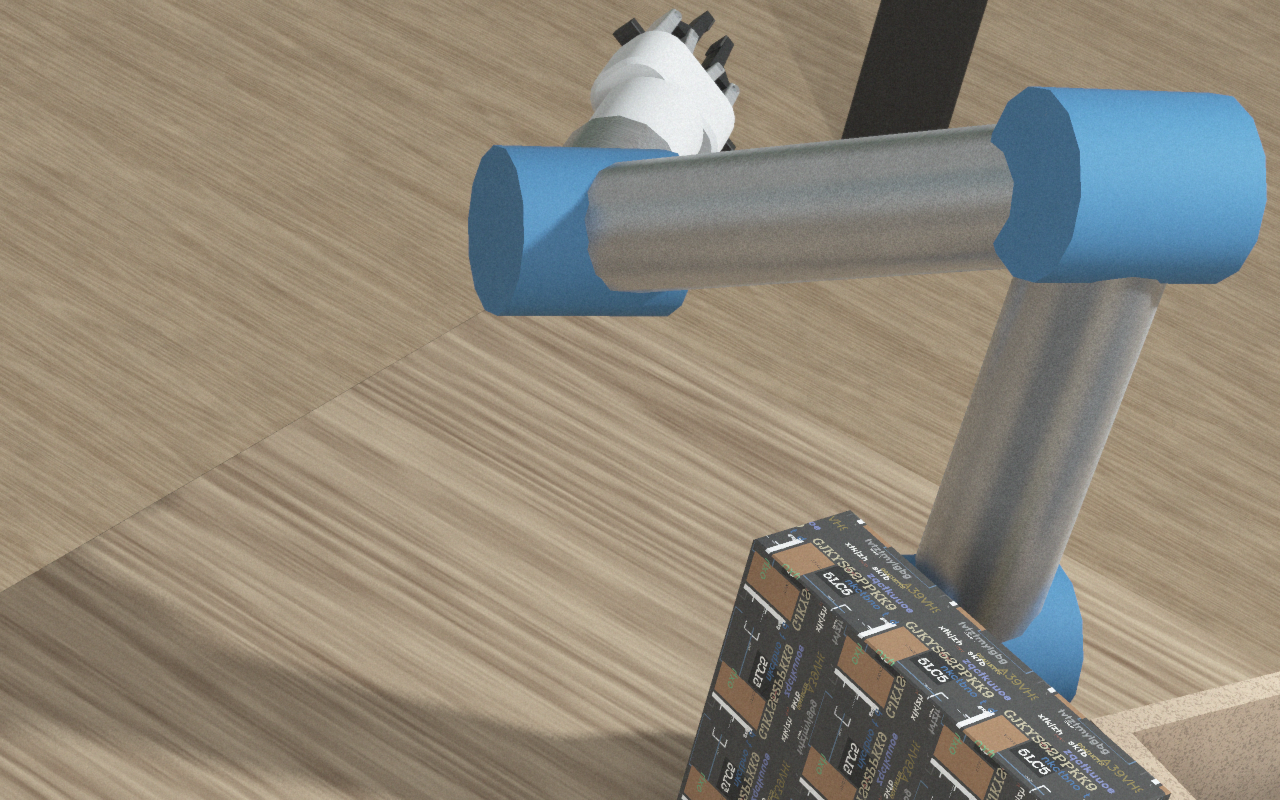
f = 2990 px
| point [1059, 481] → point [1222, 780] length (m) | 0.20 |
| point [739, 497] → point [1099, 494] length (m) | 1.83 |
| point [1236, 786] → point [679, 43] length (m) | 0.49 |
